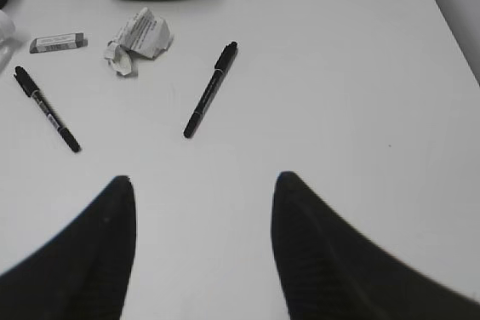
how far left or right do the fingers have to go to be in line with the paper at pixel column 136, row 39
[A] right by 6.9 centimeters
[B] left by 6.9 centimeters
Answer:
[B] left by 6.9 centimeters
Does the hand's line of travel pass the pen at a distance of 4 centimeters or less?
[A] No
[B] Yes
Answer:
[A] No
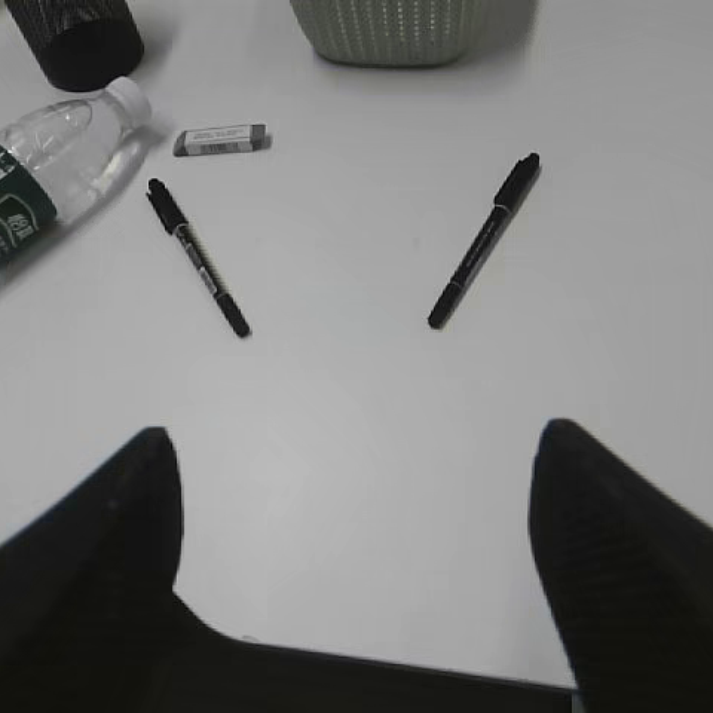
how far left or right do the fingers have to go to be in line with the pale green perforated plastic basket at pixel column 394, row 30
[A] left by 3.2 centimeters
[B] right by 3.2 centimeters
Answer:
[B] right by 3.2 centimeters
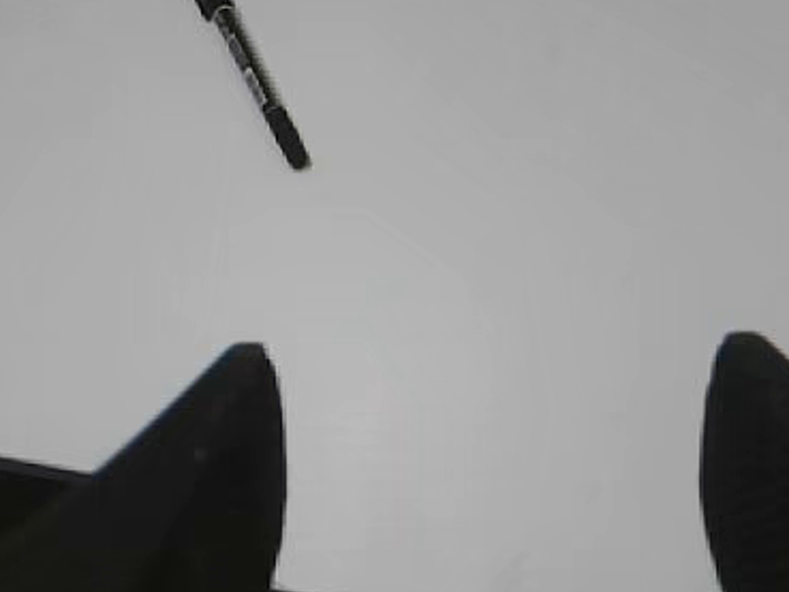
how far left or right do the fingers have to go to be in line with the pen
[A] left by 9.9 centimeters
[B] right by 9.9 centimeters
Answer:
[A] left by 9.9 centimeters
